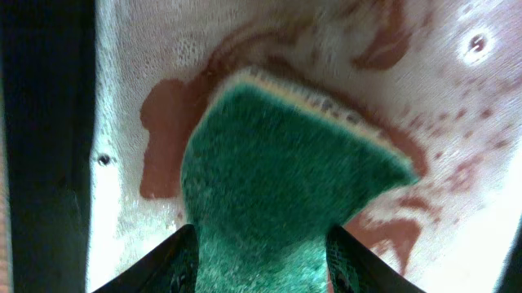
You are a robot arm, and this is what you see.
Give me the in-plane correction for aiming the gripper at the green sponge.
[A] right: 1 cm / down: 3 cm [B] right: 1 cm / up: 3 cm
B
Depth reading at the green sponge?
[A] 34 cm [B] 9 cm [C] 5 cm [D] 17 cm
B
